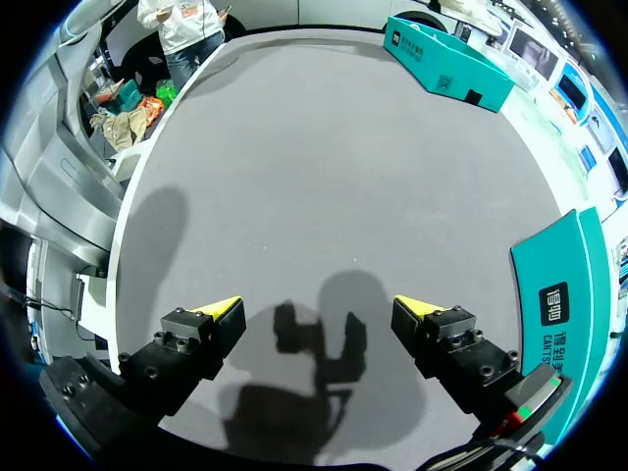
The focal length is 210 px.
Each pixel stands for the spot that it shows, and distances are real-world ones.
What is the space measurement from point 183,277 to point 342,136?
293 millimetres

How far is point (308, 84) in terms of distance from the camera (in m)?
0.365

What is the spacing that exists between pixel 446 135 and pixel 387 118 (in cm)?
12.3

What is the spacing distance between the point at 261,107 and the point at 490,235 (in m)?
0.440

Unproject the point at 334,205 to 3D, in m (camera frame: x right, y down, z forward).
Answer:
(0.019, -0.024, 0.246)

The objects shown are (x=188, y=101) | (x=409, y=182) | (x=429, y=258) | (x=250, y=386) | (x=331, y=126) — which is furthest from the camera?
(x=188, y=101)

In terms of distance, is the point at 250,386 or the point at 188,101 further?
the point at 188,101

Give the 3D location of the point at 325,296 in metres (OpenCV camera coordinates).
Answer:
(0.007, 0.072, 0.204)

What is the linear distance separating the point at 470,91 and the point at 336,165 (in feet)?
1.533

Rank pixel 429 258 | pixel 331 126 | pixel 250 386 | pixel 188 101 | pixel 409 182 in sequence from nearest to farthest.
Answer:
pixel 250 386 < pixel 429 258 < pixel 409 182 < pixel 331 126 < pixel 188 101

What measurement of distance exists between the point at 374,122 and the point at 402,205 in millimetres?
164

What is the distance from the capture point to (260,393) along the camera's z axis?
15.8cm

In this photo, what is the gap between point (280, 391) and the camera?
16.1 centimetres

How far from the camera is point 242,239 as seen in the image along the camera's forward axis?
0.748ft

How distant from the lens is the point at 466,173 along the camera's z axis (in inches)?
10.86

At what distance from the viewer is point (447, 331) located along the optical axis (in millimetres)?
62

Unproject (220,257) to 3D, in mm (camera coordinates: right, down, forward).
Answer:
(-112, 36, 219)

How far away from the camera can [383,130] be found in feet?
0.998

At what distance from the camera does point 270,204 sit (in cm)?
24.6

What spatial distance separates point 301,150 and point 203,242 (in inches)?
7.13

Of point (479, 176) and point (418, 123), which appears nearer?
point (479, 176)

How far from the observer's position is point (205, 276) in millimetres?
209

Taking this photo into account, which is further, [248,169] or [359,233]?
[248,169]
